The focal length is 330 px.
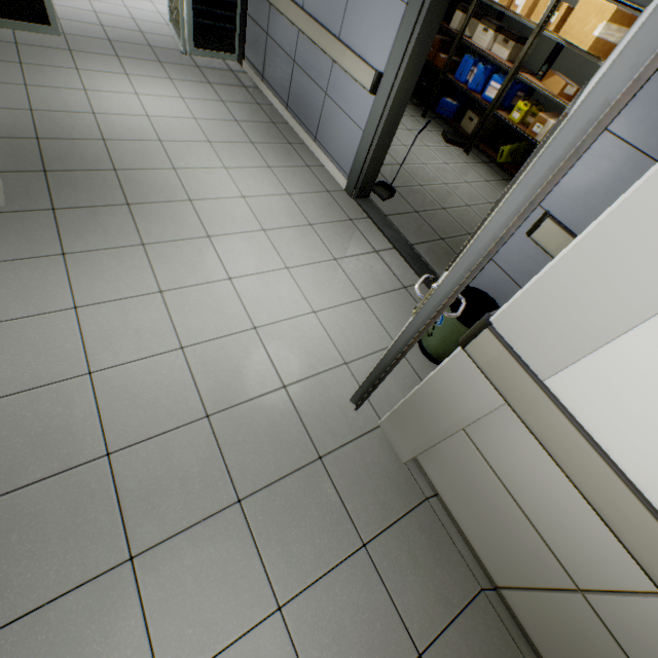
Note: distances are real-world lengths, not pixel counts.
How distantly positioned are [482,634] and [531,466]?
1.03 meters

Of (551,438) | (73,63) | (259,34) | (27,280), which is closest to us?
(551,438)

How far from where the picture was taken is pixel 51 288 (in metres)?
2.12

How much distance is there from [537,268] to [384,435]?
1.59 metres

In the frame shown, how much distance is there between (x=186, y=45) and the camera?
16.5ft

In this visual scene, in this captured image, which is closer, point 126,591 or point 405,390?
point 126,591

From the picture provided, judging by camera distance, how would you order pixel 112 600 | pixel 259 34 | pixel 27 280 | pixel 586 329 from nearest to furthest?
pixel 586 329 < pixel 112 600 < pixel 27 280 < pixel 259 34

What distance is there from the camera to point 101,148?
3.07 metres

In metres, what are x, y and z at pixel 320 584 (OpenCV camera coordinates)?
(-0.04, 1.25, 1.61)

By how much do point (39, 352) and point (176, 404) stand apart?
0.82 meters

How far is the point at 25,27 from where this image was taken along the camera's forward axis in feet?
12.8

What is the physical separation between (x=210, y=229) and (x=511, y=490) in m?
2.79

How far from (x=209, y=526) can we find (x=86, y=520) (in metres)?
0.54

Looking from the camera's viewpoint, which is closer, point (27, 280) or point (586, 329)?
point (586, 329)

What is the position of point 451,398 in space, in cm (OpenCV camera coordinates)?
(60, 34, 160)

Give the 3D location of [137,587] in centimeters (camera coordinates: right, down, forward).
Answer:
(-83, 112, 143)

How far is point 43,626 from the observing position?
129 centimetres

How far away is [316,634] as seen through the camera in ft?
4.91

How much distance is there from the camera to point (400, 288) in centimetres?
308

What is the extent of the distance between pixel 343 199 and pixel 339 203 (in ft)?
0.32

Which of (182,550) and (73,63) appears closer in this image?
(182,550)

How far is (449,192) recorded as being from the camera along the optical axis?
15.0 ft

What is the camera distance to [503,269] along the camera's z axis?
253cm
